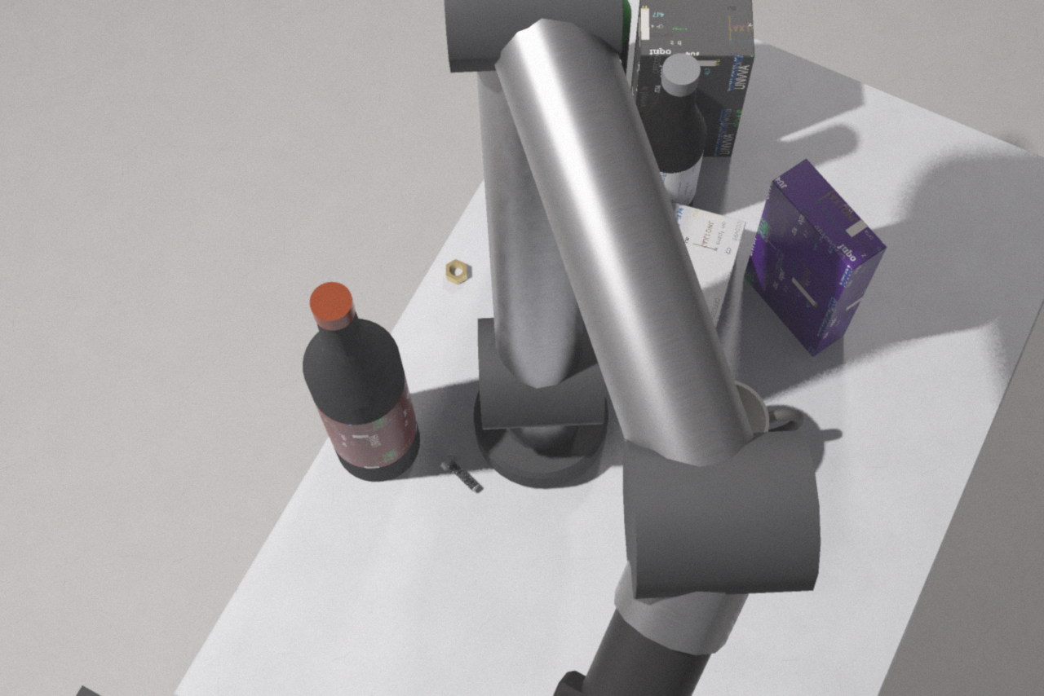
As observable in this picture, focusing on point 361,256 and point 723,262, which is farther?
point 361,256

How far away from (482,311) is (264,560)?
0.30m

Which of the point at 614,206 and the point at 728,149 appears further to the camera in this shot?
the point at 728,149

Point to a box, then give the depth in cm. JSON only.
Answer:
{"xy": [811, 257], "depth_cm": 118.2}

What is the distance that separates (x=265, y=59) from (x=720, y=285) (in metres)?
1.38

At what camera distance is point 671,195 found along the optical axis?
50.46 inches

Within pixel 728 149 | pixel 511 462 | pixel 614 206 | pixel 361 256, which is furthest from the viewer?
pixel 361 256

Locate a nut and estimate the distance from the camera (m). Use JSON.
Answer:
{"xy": [456, 265], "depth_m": 1.336}

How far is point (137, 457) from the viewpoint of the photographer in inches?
84.64

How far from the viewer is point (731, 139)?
1.35 meters

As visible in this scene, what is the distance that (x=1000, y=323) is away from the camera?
1311mm

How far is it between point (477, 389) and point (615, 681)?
515 mm

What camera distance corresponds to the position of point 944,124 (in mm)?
1393

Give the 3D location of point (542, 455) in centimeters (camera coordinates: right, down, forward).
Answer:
(1.8, 9.2, 123.2)

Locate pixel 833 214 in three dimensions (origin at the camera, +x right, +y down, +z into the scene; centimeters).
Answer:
(25.0, -10.7, 115.2)

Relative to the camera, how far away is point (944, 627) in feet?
6.67

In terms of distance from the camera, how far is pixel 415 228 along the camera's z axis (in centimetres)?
229.2

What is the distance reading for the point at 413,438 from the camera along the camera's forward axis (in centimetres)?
123.0

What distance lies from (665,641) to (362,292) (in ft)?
4.98
